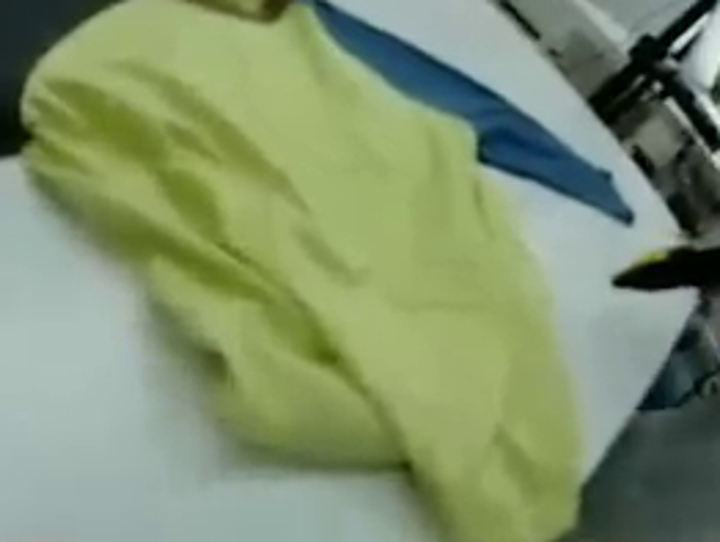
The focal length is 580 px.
Compute the depth of the surface at <243, 259> in camera coordinates.
8.5 inches
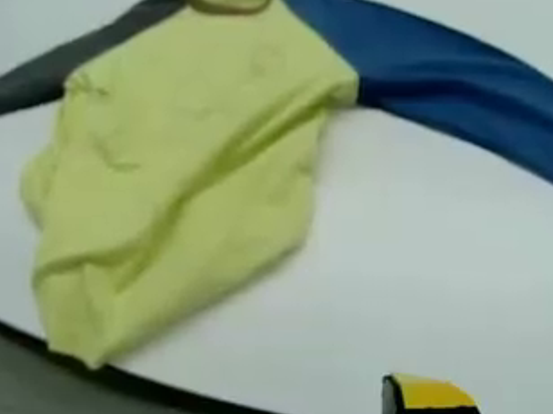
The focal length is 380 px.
Compute the depth of the surface at <45, 198> in camera coordinates.
10.7 inches
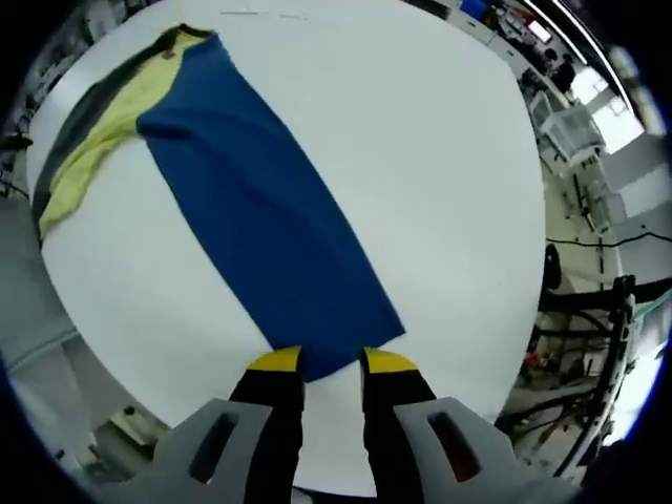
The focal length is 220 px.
Compute the depth of the surface at <418, 263> in camera coordinates.
6.6 inches
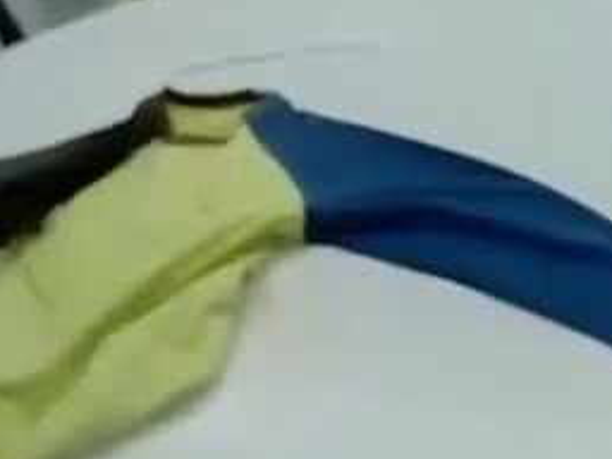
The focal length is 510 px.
Compute the depth of the surface at <393, 453> in camera coordinates.
9.0 inches
